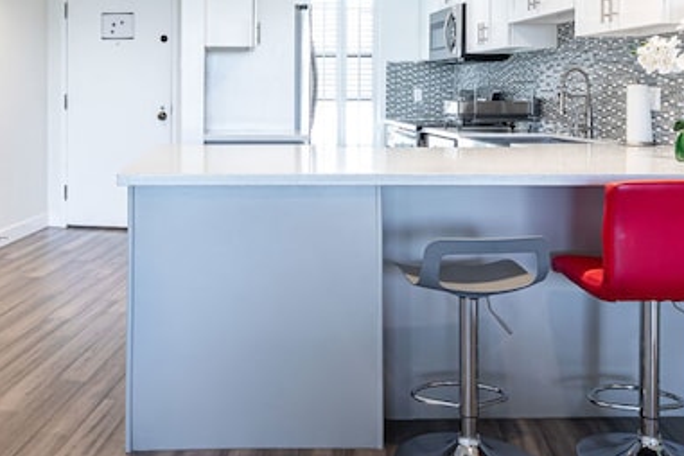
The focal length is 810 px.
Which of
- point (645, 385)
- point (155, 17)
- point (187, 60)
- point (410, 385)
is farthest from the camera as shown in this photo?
point (155, 17)

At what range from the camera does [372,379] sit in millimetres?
2574

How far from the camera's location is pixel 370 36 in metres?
6.98

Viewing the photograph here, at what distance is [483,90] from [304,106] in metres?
1.93

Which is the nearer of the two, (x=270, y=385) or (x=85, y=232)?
(x=270, y=385)

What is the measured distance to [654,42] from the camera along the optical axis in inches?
113

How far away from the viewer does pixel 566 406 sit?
2.85m

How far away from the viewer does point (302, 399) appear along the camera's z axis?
2.59 m

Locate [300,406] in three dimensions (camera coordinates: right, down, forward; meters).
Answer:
(-0.13, 0.56, 2.59)

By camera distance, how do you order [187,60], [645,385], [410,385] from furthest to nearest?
1. [187,60]
2. [410,385]
3. [645,385]

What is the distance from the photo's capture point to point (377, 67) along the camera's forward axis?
700 cm

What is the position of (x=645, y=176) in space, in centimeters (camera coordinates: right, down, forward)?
(90, -15, 236)

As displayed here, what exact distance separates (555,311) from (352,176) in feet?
3.11

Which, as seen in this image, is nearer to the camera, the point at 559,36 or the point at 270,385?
the point at 270,385

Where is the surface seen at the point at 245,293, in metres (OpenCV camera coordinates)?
(-0.30, 0.20, 2.55)

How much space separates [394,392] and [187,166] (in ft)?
3.46

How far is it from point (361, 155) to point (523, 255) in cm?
71

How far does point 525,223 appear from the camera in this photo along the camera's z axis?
9.05 ft

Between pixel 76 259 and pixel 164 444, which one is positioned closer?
pixel 164 444

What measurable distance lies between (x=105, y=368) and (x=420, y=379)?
53.3 inches

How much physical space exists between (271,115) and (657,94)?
2.45 m

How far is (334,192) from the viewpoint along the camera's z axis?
2495mm

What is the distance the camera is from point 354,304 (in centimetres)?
255
